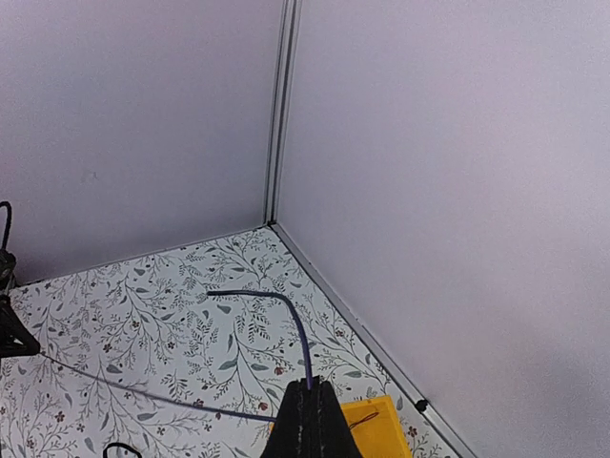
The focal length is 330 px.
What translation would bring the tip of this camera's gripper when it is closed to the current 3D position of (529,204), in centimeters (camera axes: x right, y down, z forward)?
(25.5, -7.8, 22.0)

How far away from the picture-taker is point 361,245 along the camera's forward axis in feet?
2.00

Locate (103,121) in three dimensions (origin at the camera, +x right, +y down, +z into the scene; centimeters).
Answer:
(-41.5, -21.5, 55.1)

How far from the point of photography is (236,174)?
0.80 meters

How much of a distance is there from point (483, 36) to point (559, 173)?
18.3 centimetres

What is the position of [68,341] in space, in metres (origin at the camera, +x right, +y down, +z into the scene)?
(-0.459, 0.220, 0.483)

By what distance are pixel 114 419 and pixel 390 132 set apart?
63.8 centimetres

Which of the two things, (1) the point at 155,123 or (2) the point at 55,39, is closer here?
(2) the point at 55,39

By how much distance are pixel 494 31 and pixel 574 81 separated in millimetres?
114

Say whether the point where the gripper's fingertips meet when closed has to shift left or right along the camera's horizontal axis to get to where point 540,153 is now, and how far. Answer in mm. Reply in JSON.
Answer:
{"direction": "right", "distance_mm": 257}

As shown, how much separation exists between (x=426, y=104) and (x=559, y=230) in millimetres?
244

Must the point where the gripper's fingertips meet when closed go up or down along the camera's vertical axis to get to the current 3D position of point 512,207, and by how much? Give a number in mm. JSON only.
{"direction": "up", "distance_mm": 76}

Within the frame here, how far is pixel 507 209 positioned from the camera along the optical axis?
1.118 ft

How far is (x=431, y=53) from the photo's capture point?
0.38m

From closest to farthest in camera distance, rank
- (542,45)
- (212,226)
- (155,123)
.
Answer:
1. (542,45)
2. (155,123)
3. (212,226)

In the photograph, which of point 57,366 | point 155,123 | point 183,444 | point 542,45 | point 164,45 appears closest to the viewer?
point 542,45

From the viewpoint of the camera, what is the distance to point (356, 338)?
60.8 centimetres

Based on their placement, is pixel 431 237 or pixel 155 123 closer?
pixel 431 237

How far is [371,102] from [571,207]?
0.35m

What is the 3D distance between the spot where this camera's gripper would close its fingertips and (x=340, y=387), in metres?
0.48

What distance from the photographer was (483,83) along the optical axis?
0.33 metres

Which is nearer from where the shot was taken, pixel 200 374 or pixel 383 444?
pixel 383 444

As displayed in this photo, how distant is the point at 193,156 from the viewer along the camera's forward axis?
2.324 feet

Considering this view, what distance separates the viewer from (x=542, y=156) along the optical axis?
28.7 cm

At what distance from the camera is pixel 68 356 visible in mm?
458

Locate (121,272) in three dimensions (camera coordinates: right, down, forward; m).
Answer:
(-0.420, 0.103, 0.653)

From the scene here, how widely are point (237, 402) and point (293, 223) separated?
473mm
